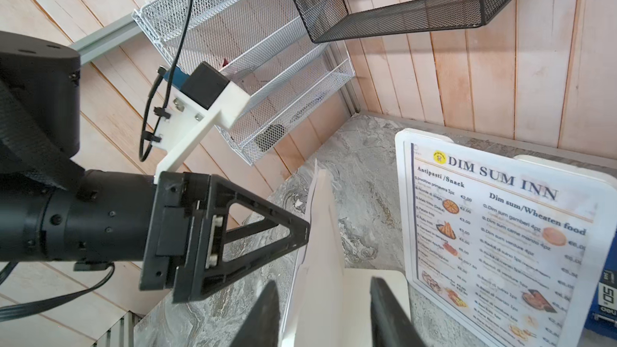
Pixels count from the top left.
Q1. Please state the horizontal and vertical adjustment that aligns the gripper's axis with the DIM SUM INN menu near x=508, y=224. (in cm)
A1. 14.9 cm right; 6.1 cm down

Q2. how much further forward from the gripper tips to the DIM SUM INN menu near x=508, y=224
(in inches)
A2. 4.1 in

